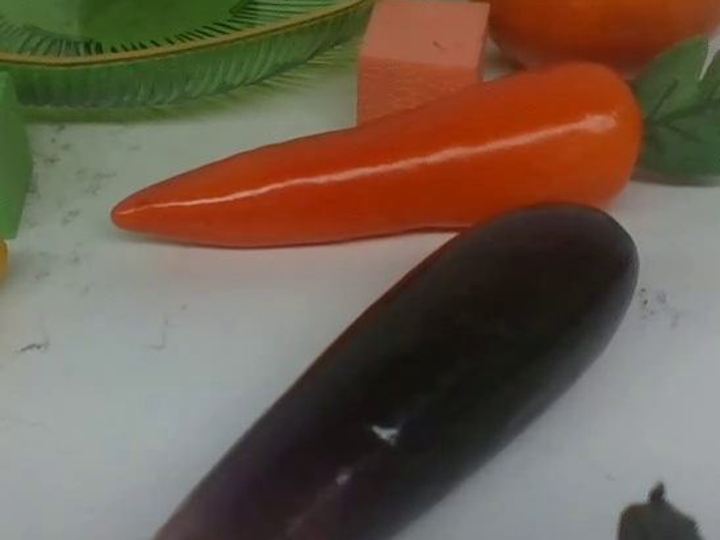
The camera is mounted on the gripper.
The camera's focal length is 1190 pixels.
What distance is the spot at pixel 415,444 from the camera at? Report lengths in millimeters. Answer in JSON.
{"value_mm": 240}
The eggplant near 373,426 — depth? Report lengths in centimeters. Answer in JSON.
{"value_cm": 23.8}
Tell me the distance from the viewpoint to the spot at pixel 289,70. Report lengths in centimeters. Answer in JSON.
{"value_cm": 40.0}
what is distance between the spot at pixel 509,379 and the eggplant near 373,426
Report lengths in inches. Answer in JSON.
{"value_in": 1.3}
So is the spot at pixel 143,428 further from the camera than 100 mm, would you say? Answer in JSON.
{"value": true}
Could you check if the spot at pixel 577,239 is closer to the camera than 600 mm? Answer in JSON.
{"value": true}
